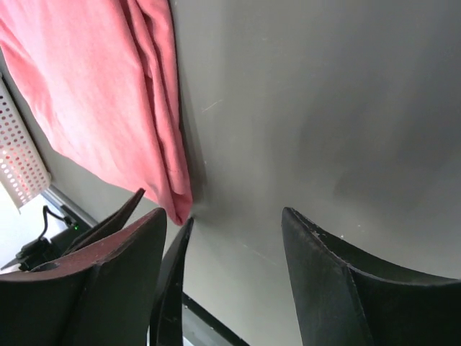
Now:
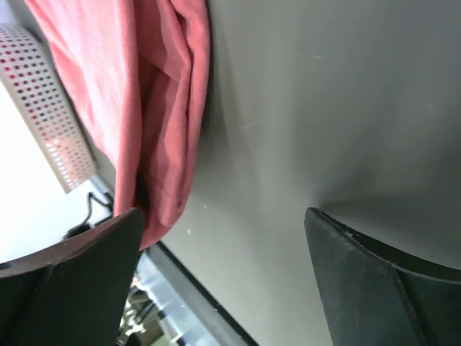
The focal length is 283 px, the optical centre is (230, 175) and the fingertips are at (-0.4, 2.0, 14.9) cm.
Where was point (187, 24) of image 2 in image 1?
[153, 23]
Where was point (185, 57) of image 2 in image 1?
[151, 53]
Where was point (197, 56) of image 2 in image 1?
[165, 51]
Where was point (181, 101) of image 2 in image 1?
[159, 92]
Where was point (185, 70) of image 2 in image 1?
[154, 65]
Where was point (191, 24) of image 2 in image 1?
[158, 23]
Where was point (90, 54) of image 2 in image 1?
[56, 53]
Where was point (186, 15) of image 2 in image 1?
[152, 15]
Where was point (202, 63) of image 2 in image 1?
[170, 56]
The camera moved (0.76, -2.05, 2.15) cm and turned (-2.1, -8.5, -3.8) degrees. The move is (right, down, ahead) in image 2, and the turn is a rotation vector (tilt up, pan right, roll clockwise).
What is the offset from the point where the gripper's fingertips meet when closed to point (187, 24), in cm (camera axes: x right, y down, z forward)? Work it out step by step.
Match in image 1: (153, 23)
Lens distortion: small
With the camera's turn undone = (153, 23) rotated by (2.1, 8.5, 3.8) degrees = (206, 10)
Disparity in x = 206 - 187 = 19 px
Pixels from centre = 206 - 230 = -24 px
Depth = (focal length * move right - pixels from centre * move ahead) / disparity = (283 * 0.76 - (-24) * 2.15) / 19 = (215.08 - (-51.6)) / 19 = 266.68 / 19 = 14.0 cm
Right of the camera = (x - centre x) * depth / focal length = (187 - 230) * 14.0 / 283 = -2.1 cm
Down from the camera = (y - centre y) * depth / focal length = (24 - 175) * 14.0 / 283 = -7.5 cm
From the fingertips = (right, down, depth) - fingertips = (-2.1, -7.5, 14.0) - (-0.4, 2.0, 14.9) = (-1.7, -9.5, -0.9) cm
Between the fingers? no
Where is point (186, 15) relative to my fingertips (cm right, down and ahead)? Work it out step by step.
Match in image 1: (152, 15)
Lens distortion: small
With the camera's turn undone = (152, 15) rotated by (2.1, 8.5, 3.8) degrees = (205, 2)
Disparity in x = 205 - 186 = 19 px
Pixels from centre = 205 - 230 = -25 px
Depth = (focal length * move right - pixels from centre * move ahead) / disparity = (283 * 0.76 - (-25) * 2.15) / 19 = (215.08 - (-53.75)) / 19 = 268.83 / 19 = 14.1 cm
Right of the camera = (x - centre x) * depth / focal length = (186 - 230) * 14.1 / 283 = -2.2 cm
Down from the camera = (y - centre y) * depth / focal length = (15 - 175) * 14.1 / 283 = -8.0 cm
From the fingertips = (right, down, depth) - fingertips = (-2.2, -8.0, 14.1) - (-0.4, 2.0, 14.9) = (-1.8, -10.0, -0.8) cm
Between the fingers? no
